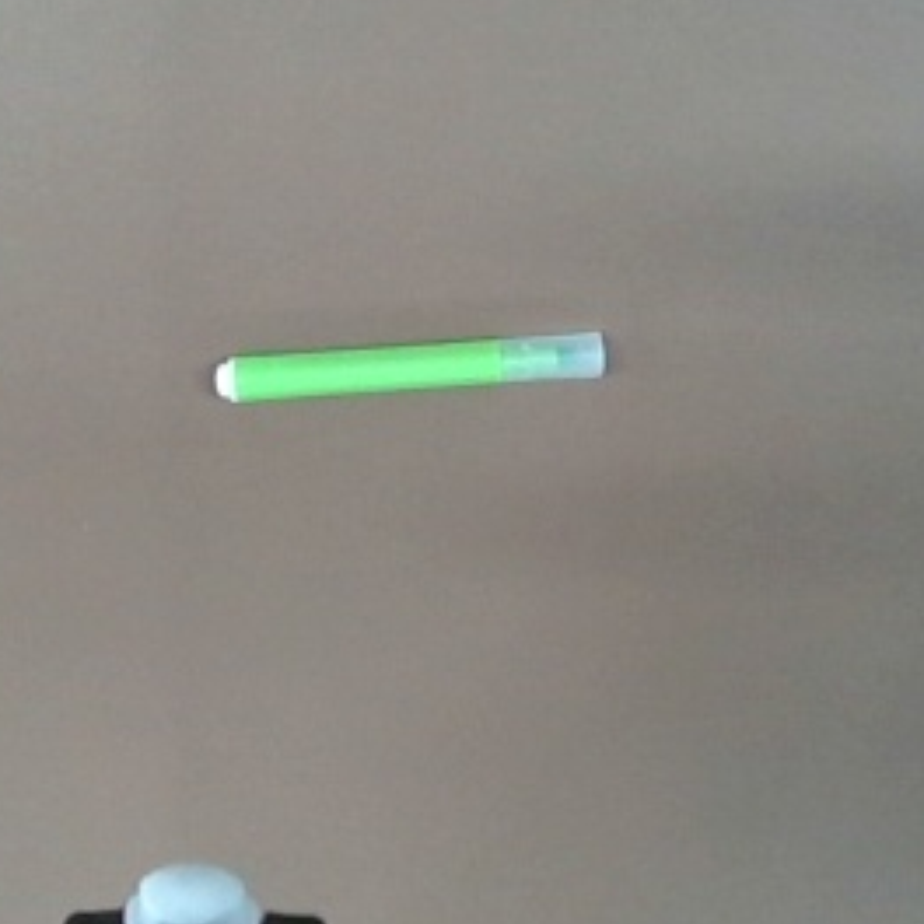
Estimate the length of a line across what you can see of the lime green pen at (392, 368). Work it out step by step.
Physical size ≈ 13.7 cm
Endpoints: (214, 382), (608, 353)
Size in the image = sqrt((608 - 214)^2 + (382 - 353)^2) = 395 px
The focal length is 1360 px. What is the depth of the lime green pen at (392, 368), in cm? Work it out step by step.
Distance = focal length * physical size / size in the image = 1360 * 13.7 / 395 = 47.2 cm
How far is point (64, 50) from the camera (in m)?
0.440
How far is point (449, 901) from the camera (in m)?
0.556
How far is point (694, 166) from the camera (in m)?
0.444
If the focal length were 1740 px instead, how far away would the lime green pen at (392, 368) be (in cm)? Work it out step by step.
Distance = focal length * physical size / size in the image = 1740 * 13.7 / 395 = 60.3 cm
